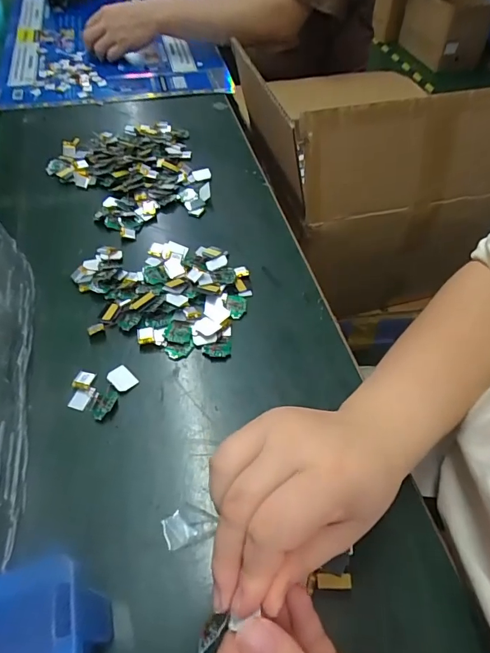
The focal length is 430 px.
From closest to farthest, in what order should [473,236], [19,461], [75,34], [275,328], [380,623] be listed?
[380,623] → [19,461] → [275,328] → [473,236] → [75,34]

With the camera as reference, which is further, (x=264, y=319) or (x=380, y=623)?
(x=264, y=319)

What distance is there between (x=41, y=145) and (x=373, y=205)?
46.0 centimetres

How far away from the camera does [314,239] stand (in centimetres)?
58.1

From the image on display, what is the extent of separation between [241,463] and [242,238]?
1.078 ft

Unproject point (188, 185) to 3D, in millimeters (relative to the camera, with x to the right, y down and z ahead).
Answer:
(-71, -177, 541)

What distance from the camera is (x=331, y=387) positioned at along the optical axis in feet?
1.191

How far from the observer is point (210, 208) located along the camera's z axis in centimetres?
51.6

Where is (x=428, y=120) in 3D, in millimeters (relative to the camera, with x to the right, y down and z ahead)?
(222, -250, 519)

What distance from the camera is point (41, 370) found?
38.1 cm

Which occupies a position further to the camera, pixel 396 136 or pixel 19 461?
pixel 396 136

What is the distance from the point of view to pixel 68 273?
446 millimetres

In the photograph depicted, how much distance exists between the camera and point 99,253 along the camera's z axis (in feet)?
1.488

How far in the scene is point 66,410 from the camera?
34.5cm

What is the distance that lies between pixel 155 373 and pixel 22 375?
0.104 meters

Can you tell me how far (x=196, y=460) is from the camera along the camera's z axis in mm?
324

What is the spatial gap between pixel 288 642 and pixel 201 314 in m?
0.273

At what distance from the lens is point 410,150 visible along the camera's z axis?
0.533m

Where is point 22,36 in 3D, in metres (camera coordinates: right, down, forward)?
(-0.422, -0.552, 0.826)

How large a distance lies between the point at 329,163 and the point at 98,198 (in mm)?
285

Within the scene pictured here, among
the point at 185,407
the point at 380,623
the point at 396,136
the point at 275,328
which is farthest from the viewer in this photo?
the point at 396,136

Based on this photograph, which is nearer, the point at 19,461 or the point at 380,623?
the point at 380,623

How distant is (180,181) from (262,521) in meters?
0.453
